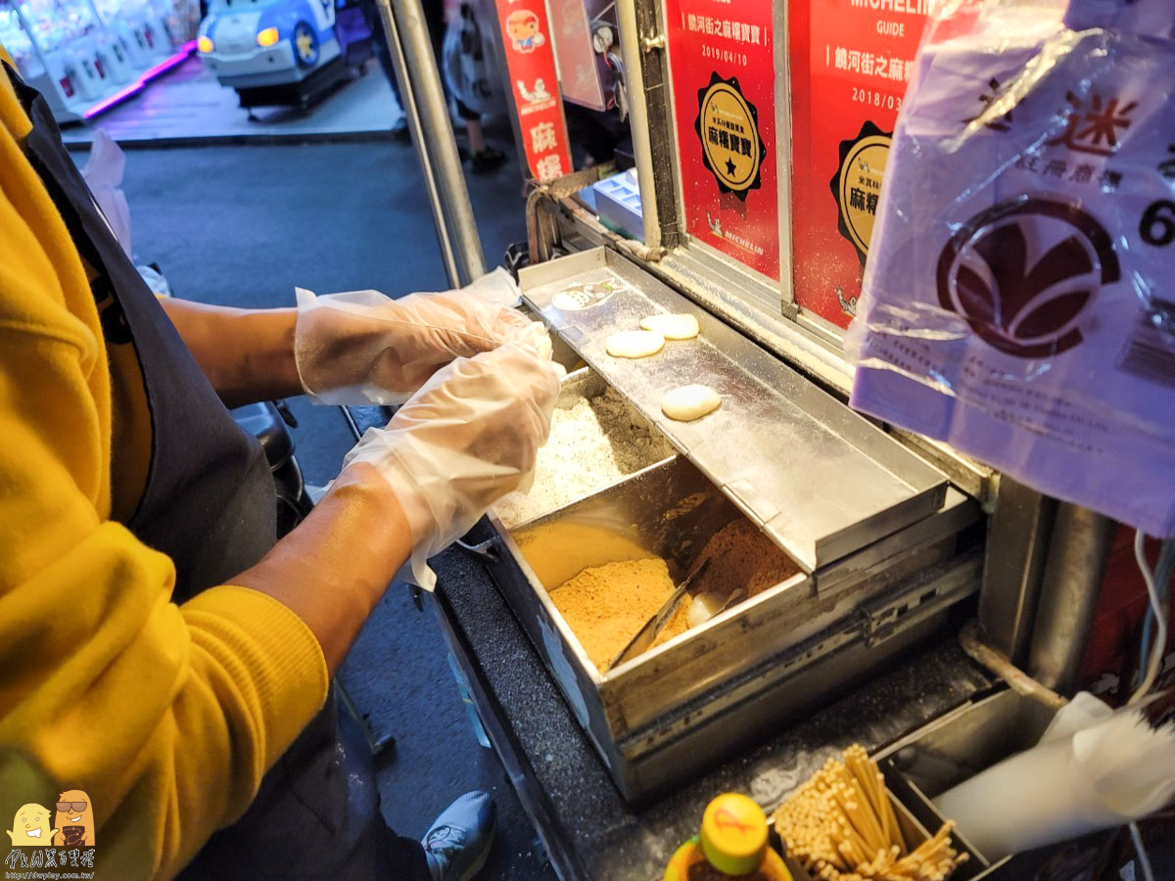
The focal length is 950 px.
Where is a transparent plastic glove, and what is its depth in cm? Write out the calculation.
Pixel: (401, 339)
Edge pixels: (296, 357), (540, 324)
Apparent size = √((540 − 296)² + (357 − 324)²) = 246 px
Actual size ≈ 20.7 cm
Depth = focal length × actual size ÷ apparent size = 950 × 20.7 ÷ 246 = 79.9 cm
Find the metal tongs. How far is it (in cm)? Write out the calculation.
Pixel: (658, 619)
Edge pixels: (610, 669), (710, 557)
Apparent size = √((710 − 610)² + (669 − 557)²) = 150 px
Actual size ≈ 10.5 cm
Depth = focal length × actual size ÷ apparent size = 950 × 10.5 ÷ 150 = 66.5 cm
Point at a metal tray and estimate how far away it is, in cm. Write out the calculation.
Pixel: (739, 640)
Edge pixels: (528, 633), (975, 587)
Apparent size = √((975 − 528)² + (633 − 587)²) = 449 px
Actual size ≈ 29.3 cm
Depth = focal length × actual size ÷ apparent size = 950 × 29.3 ÷ 449 = 62.0 cm
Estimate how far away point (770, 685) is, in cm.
61.7
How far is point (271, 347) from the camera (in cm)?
79.7
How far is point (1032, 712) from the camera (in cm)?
61.9
